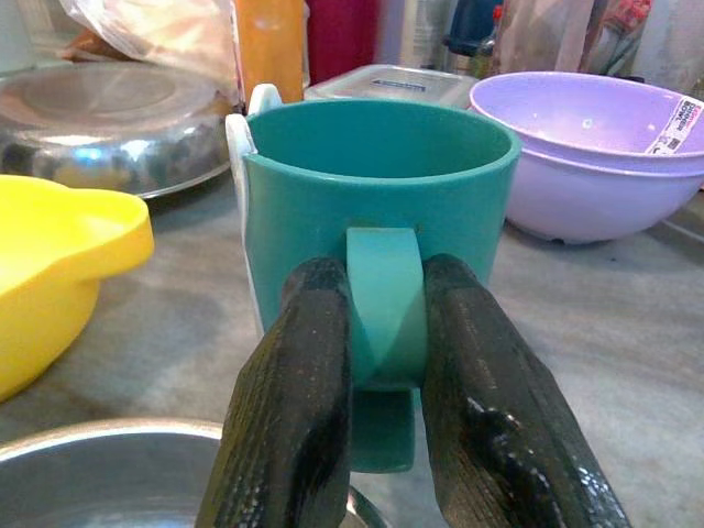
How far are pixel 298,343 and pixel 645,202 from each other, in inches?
9.1 in
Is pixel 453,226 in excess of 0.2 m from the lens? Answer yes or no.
no
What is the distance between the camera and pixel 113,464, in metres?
0.122 m
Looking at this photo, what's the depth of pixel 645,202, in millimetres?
231 mm
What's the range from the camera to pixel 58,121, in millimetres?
259 mm
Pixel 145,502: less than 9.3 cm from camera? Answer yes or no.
no
